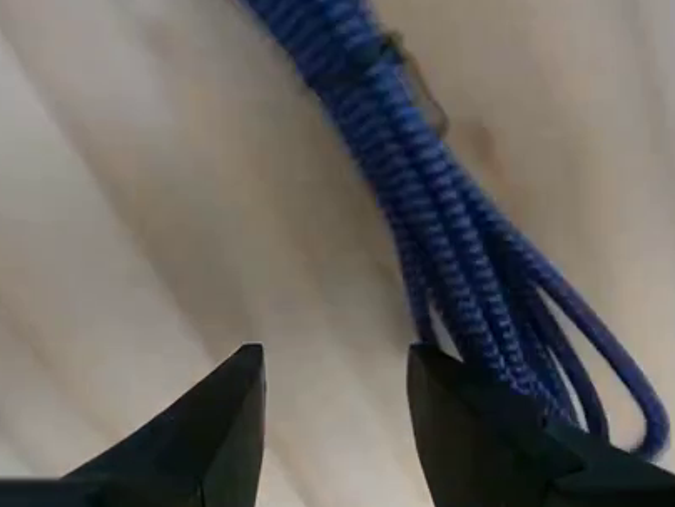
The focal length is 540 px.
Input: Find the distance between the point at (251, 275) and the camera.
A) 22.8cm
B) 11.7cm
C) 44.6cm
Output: B
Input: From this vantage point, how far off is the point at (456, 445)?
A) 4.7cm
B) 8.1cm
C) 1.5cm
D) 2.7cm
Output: B
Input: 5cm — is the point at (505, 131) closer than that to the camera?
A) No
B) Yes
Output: A
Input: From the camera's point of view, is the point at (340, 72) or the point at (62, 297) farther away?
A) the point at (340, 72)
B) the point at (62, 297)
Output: B
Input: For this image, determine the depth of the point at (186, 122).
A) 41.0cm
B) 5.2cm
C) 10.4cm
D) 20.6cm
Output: C
